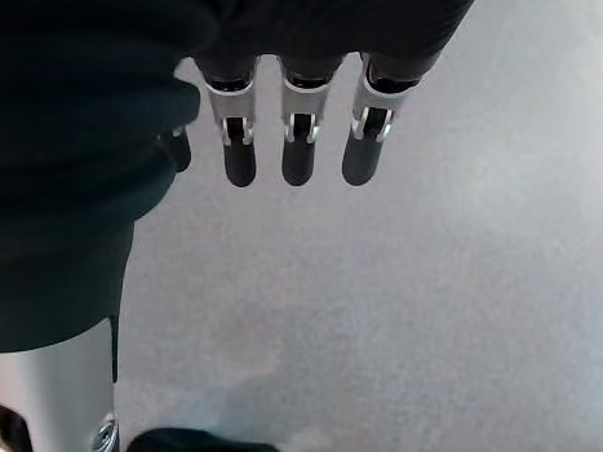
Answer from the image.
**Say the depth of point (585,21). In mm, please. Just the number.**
787

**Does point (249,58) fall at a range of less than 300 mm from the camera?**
Yes

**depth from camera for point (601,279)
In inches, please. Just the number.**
24.1

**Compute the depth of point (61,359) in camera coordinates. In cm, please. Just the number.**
9.3

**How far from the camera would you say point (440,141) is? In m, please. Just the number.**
0.672

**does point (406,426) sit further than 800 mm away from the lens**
No

